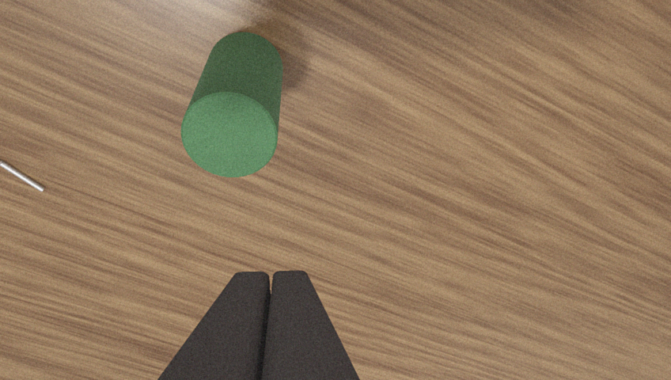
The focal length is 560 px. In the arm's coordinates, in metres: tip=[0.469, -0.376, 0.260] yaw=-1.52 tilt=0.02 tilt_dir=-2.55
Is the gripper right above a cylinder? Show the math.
Cylinder: at (235, 107)
Where the gripper would land: (288, 36)
Gap right in the image ≈ -0.019 m
Gap up in the image ≈ -0.003 m
Image right, in the arm's axes = (cos(yaw), sin(yaw)) = (cos(-1.52), sin(-1.52)) = (0.051, -0.999)
Image up, in the arm's axes = (-sin(yaw), cos(yaw)) = (0.999, 0.051)
Move = gap right × image right + gap up × image up = -0.019 × (0.051, -0.999) + (-0.003) × (0.999, 0.051) = (-0.004, 0.019) m
Goal = tip + move = (0.469, -0.376) + (-0.004, 0.019) = (0.465, -0.357) m
Distance to move = √((-0.004)² + 0.019²) = 0.019 m
Lined up (within 0.02 m)? 0.019 < 0.02, so yes
